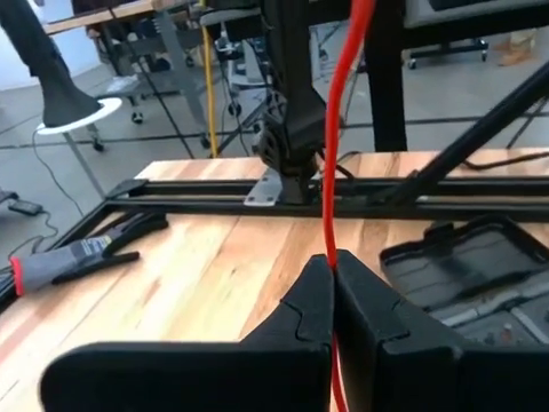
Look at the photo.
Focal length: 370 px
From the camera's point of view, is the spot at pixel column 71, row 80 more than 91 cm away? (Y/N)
Y
